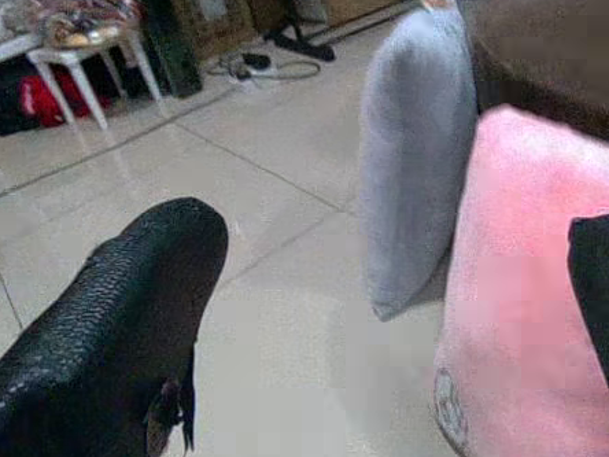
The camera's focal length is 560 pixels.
- the spot at pixel (501, 107) depth (from camera) (millimeters): 632
- dist the spot at pixel (380, 103) to the spot at pixel (519, 397) (millimeters): 364
- the spot at pixel (536, 191) distance from lens (millimeters): 471
- viewer distance to the spot at pixel (401, 277) (millimeters): 809
- farther target (the spot at pixel (509, 273), the spot at pixel (380, 103)): spot at pixel (380, 103)
- depth offset the spot at pixel (519, 397) relative to the spot at pixel (583, 295) (millimeters): 409
- 3D dist the spot at pixel (501, 107) to the spot at pixel (583, 295) (millimeters): 587
